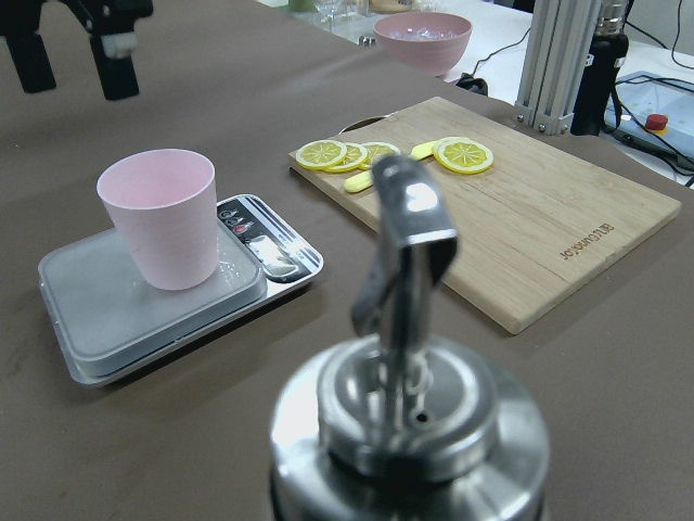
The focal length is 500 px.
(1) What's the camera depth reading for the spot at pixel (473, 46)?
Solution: 116.2cm.
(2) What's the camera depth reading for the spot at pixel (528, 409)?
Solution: 15.6cm.
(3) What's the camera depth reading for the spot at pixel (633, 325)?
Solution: 38.1cm.
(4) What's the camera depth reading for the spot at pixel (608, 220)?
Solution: 45.3cm.
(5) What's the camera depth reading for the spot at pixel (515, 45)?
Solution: 115.1cm.
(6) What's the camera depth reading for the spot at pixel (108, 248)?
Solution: 41.6cm.
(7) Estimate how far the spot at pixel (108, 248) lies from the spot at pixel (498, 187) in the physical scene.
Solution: Approximately 36.4cm.
